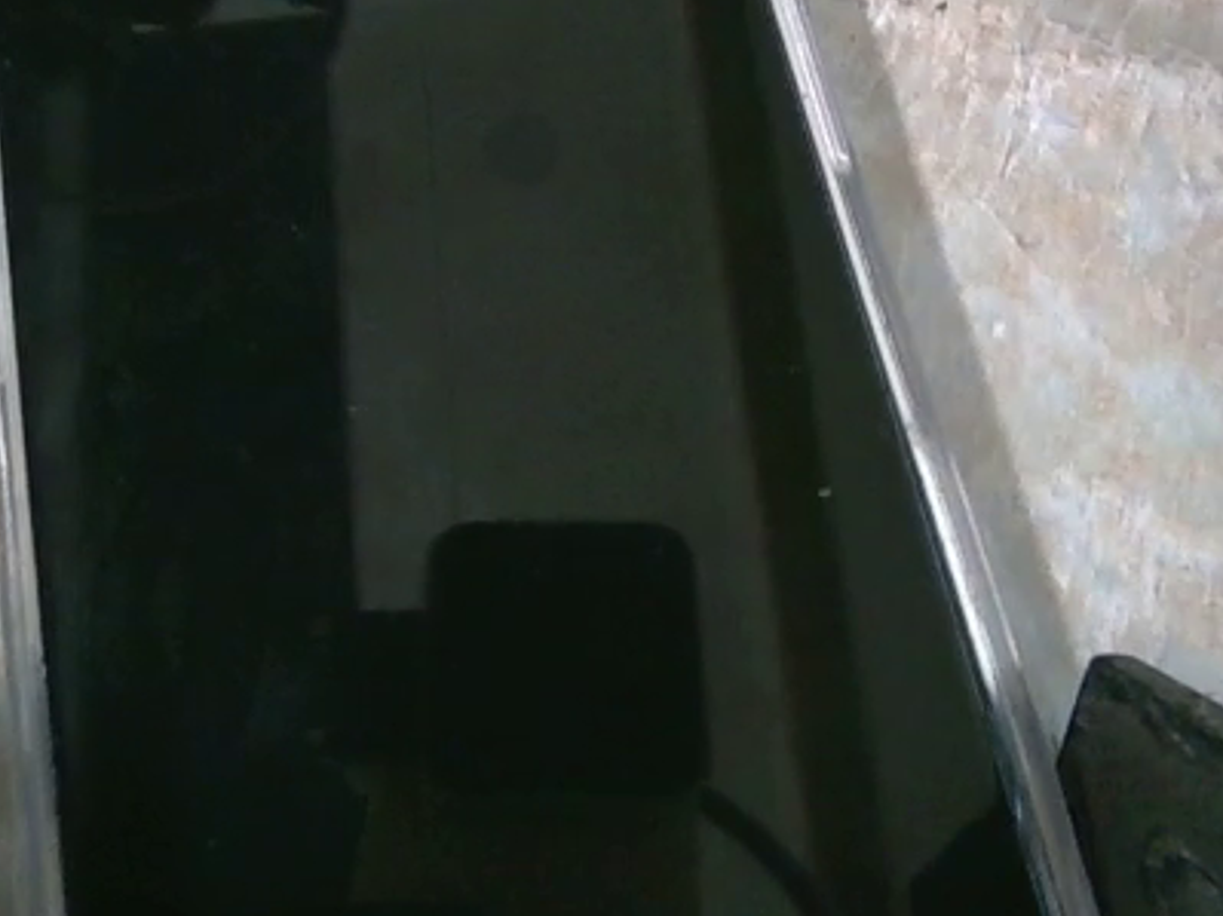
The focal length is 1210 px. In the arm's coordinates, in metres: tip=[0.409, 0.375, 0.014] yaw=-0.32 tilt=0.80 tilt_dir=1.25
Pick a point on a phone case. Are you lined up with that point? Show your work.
Phone case: at (1025, 749)
Going straight down, the gripper lands at: (478, 727)
Error right in the image: about 0.044 m
Error up in the image: about -0.001 m
Image right, in the arm's axes = (cos(yaw), sin(yaw)) = (cos(-0.32), sin(-0.32)) = (0.949, -0.315)
Image up, in the arm's axes = (-sin(yaw), cos(yaw)) = (0.315, 0.949)
Move = error right * image right + error up * image up = 0.044 * (0.949, -0.315) + (-0.001) * (0.315, 0.949) = (0.041, -0.015) m
Target = tip + move = (0.409, 0.375) + (0.041, -0.015) = (0.450, 0.360) m
Length of the move = sqrt(0.041^2 + (-0.015)^2) = 0.044 m
Lined up (within 0.02 m)? 0.044 >= 0.02, so no
